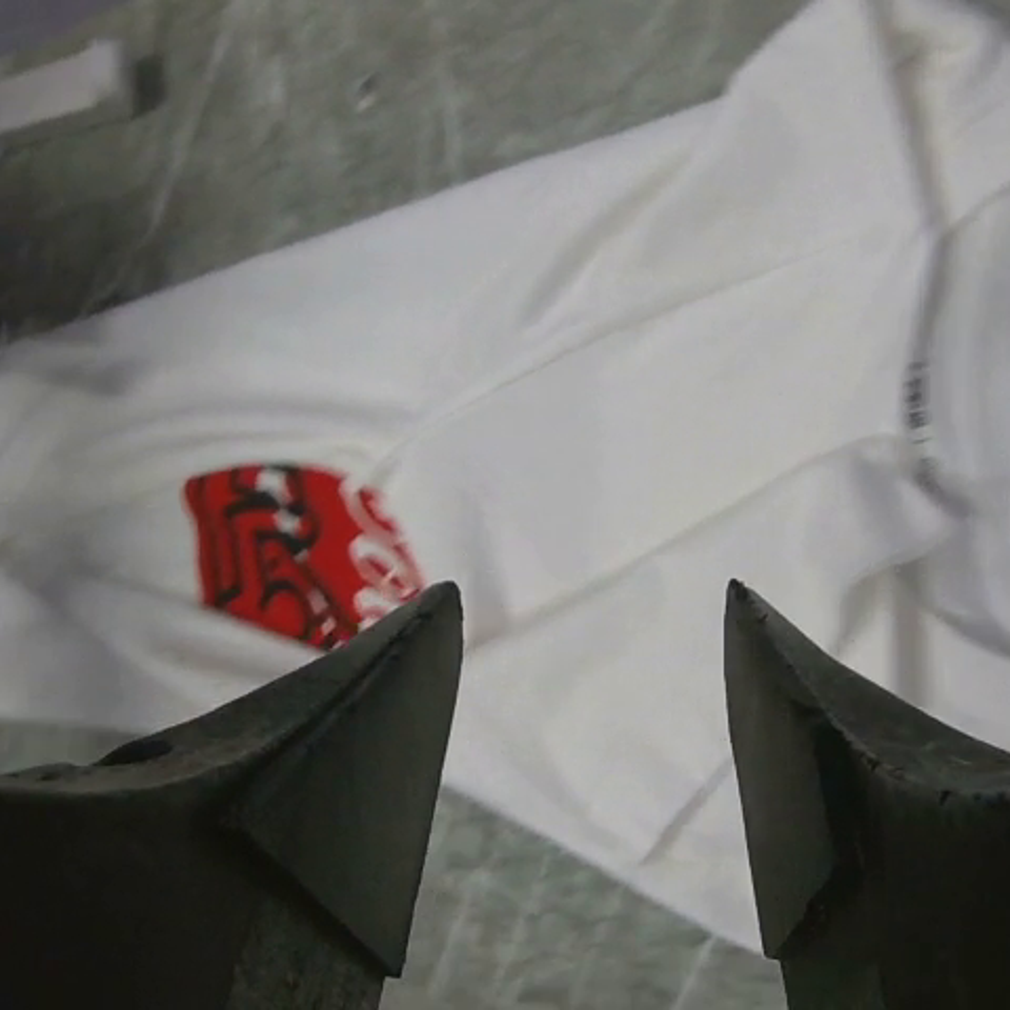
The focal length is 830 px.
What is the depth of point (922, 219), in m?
0.262
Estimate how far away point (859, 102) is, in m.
0.269
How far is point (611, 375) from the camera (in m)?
0.319
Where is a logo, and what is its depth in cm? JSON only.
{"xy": [304, 556], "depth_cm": 40.6}
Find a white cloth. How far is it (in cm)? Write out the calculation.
Location: (613, 369)
Endpoints: (442, 194), (754, 923)
Size in pixels = √((754 - 442)² + (923 - 194)²) = 793 px
True size ≈ 31.7 cm
Depth = focal length · true size / size in pixels = 830 · 31.7 / 793 = 33.2 cm
